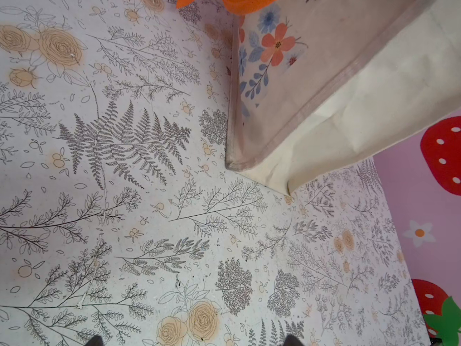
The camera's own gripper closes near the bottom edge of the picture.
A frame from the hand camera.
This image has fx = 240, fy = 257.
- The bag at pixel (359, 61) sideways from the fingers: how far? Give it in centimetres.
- 14.5 cm right
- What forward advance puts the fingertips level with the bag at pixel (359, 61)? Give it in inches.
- 7.3 in
